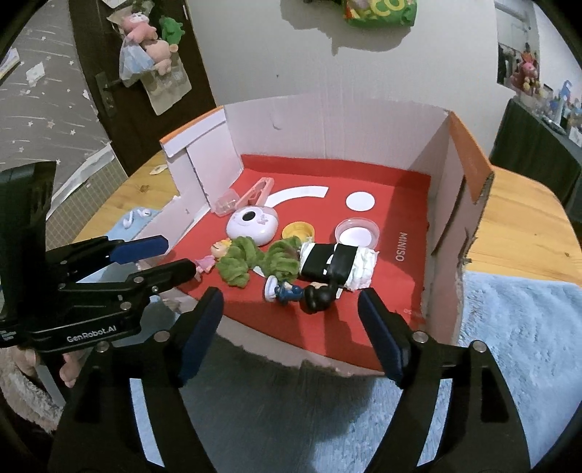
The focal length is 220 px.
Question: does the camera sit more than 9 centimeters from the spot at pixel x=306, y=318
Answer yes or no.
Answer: Yes

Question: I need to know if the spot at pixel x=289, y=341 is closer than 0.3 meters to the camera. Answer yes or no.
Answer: Yes

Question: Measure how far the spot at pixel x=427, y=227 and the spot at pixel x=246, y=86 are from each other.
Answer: Around 144 centimeters.

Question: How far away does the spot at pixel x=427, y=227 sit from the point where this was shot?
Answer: Depth: 19 centimeters.

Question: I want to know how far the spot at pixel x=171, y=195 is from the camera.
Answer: Roughly 35 centimeters from the viewpoint.

